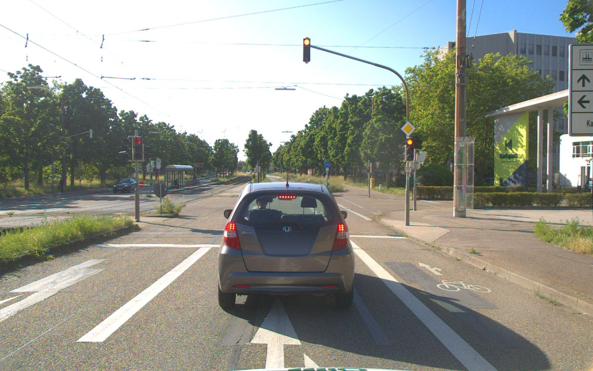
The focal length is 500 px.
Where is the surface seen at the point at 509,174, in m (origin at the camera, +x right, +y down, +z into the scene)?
(21.23, -0.75, 50.82)

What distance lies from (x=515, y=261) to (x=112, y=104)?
7915cm

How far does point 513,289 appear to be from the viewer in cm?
763

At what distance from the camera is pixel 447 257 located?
10948 mm

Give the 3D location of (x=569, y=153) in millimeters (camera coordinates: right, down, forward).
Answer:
(42776, -4374, 79390)

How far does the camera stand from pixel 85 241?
12.0m

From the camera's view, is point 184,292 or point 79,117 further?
point 79,117

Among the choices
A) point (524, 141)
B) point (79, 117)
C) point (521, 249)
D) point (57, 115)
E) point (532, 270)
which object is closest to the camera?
point (532, 270)

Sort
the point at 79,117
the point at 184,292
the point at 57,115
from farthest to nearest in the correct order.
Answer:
the point at 79,117 > the point at 57,115 > the point at 184,292

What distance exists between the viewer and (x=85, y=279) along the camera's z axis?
7885 mm

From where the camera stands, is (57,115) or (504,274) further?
(57,115)

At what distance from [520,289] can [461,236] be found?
7.36 metres

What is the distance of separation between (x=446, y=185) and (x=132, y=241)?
142 ft

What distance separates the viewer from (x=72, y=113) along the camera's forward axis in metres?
67.9

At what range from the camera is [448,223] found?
1915 centimetres

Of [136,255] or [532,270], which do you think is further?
[136,255]

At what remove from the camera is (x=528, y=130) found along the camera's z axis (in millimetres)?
48638

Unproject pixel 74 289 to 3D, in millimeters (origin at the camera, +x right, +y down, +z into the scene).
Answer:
(-3279, 1473, 7196)

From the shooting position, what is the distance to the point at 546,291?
7361mm

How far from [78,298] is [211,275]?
2.31 m

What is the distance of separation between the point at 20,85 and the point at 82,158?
12.6m

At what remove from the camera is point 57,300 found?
6.44 meters

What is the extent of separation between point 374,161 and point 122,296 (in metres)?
49.1
